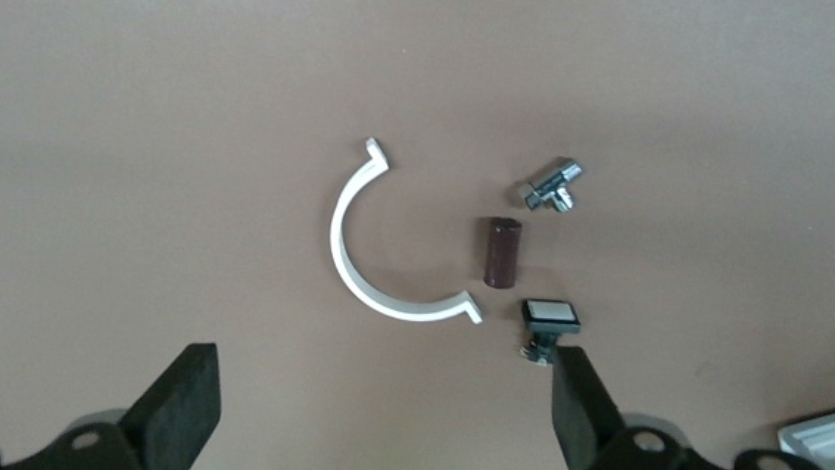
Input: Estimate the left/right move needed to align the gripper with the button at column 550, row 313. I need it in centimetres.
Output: It's 13.1 centimetres to the right.
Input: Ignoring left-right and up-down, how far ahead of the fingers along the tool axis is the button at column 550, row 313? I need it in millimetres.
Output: Around 367 millimetres forward.
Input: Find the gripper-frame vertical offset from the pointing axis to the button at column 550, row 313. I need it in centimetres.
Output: It's 11.3 centimetres down in the gripper's frame.
